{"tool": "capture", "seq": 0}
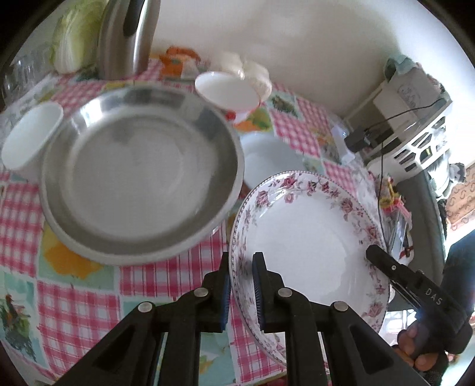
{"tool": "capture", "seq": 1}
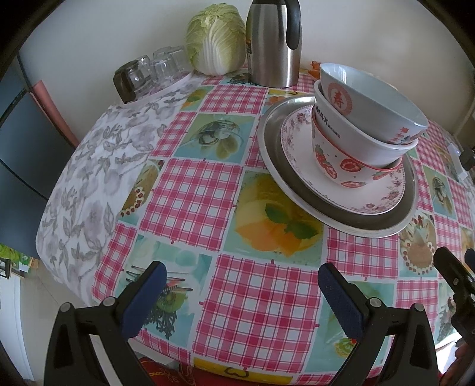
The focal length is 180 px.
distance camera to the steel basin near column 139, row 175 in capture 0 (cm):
17.0
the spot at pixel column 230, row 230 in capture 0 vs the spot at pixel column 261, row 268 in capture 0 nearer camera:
spot at pixel column 261, row 268 in capture 0
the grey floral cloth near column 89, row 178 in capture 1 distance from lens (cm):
28.3
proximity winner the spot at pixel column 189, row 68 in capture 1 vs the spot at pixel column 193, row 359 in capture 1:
spot at pixel column 193, row 359 in capture 1
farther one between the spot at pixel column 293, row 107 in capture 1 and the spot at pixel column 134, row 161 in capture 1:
spot at pixel column 134, row 161 in capture 1
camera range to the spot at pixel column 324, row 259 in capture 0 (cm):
15.7
